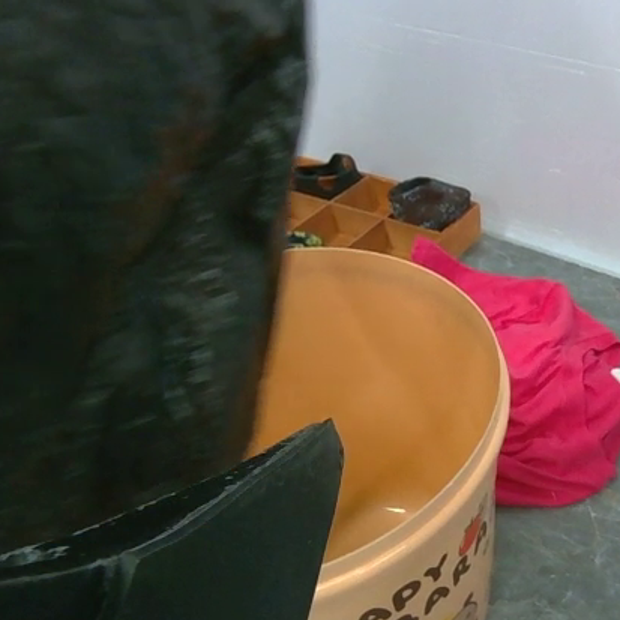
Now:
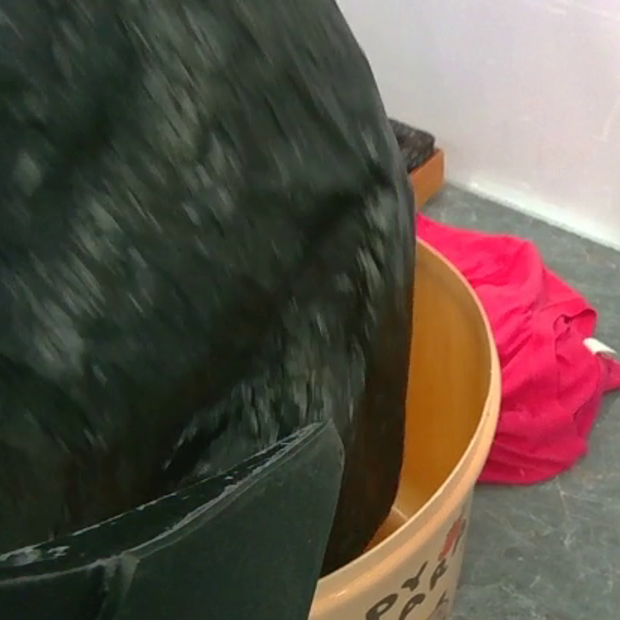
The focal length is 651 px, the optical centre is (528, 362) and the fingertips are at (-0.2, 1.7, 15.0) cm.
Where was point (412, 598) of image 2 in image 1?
[435, 589]
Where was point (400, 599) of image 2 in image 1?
[423, 588]
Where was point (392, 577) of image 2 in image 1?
[411, 560]
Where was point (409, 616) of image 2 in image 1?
[435, 608]
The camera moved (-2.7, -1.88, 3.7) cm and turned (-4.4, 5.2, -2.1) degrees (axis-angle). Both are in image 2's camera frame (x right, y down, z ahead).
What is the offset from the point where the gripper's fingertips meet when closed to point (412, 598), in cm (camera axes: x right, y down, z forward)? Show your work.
Match in image 1: (435, 589)
Lens distortion: small
With the camera's turn undone = (435, 589) rotated by (4.4, -5.2, 2.1) degrees = (369, 533)
Shift in y = 533 - 598 = -65 px
Pixels from centre = 533 - 362 = 171 px
Depth = (focal length * move down - pixels from centre * move ahead) / shift = (651 * (-1.88) - 171 * 3.7) / (-65) = (-1223.88 - 632.7) / (-65) = -1856.58 / (-65) = 28.6 cm
Right of the camera = (x - centre x) * depth / focal length = (412 - 528) * 28.6 / 651 = -5.1 cm
Down from the camera = (y - centre y) * depth / focal length = (598 - 362) * 28.6 / 651 = 10.4 cm
From the fingertips = (right, down, depth) - fingertips = (-5.1, 10.4, 28.6) - (-0.2, 1.7, 15.0) = (-4.9, 8.7, 13.6) cm
Is that point where the fingertips would close? no
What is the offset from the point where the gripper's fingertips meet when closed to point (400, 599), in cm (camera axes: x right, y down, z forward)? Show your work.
Match in image 1: (423, 588)
Lens distortion: small
With the camera's turn undone = (423, 588) rotated by (4.4, -5.2, 2.1) degrees = (357, 532)
Shift in y = 532 - 599 = -67 px
Pixels from centre = 532 - 362 = 170 px
Depth = (focal length * move down - pixels from centre * move ahead) / shift = (651 * (-1.88) - 170 * 3.7) / (-67) = (-1223.88 - 629) / (-67) = -1852.88 / (-67) = 27.7 cm
Right of the camera = (x - centre x) * depth / focal length = (400 - 528) * 27.7 / 651 = -5.4 cm
Down from the camera = (y - centre y) * depth / focal length = (599 - 362) * 27.7 / 651 = 10.1 cm
From the fingertips = (right, down, depth) - fingertips = (-5.4, 10.1, 27.7) - (-0.2, 1.7, 15.0) = (-5.2, 8.4, 12.7) cm
Is that point where the fingertips would close? no
